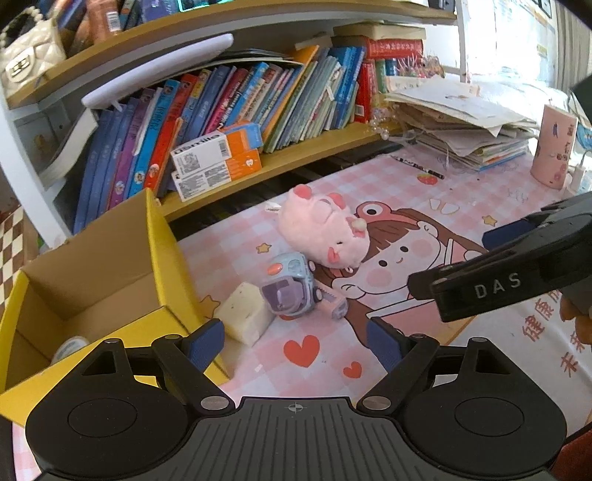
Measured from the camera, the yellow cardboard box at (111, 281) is 331 millimeters away.
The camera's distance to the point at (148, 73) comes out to 250 millimeters.
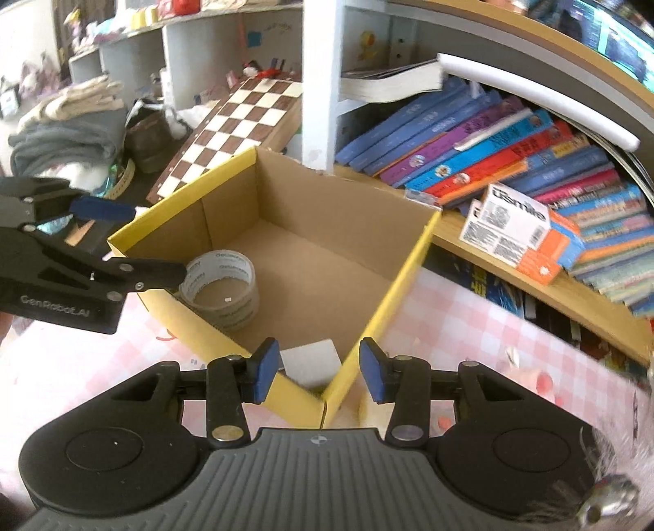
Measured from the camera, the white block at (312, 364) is 267 millimeters away.
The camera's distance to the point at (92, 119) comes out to 336 millimeters.
